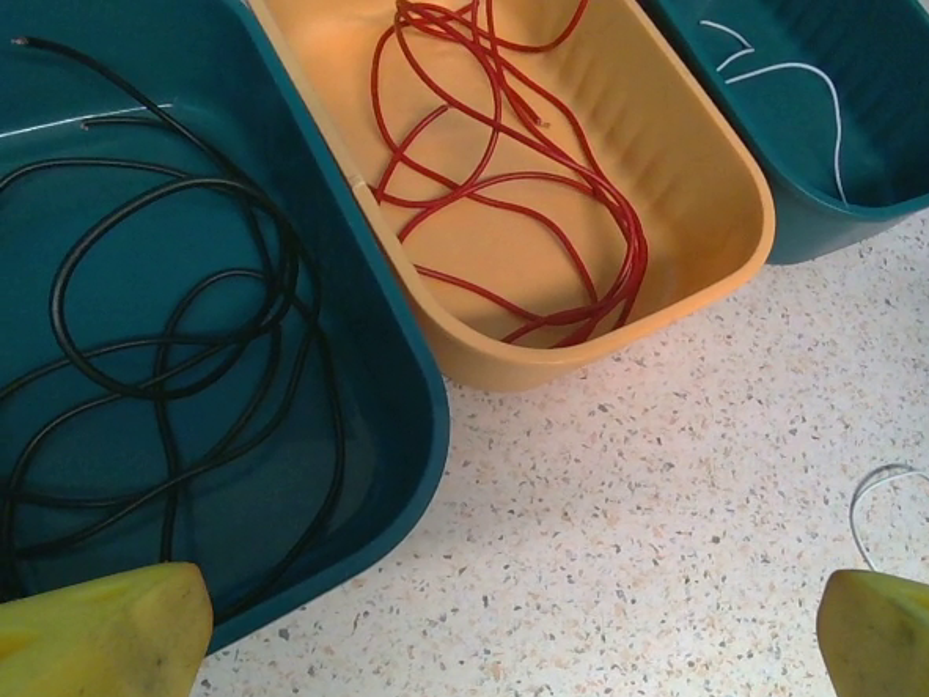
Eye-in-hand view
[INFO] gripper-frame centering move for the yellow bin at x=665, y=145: 2.8 inches right, 1.5 inches up
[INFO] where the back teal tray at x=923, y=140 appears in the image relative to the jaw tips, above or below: above
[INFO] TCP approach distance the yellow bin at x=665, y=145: 9.6 inches
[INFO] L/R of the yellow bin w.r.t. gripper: right
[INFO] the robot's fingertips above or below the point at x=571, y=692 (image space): above
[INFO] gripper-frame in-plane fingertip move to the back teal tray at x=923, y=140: 9.1 inches right, 1.4 inches up
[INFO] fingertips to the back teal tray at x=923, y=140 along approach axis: 11.9 inches
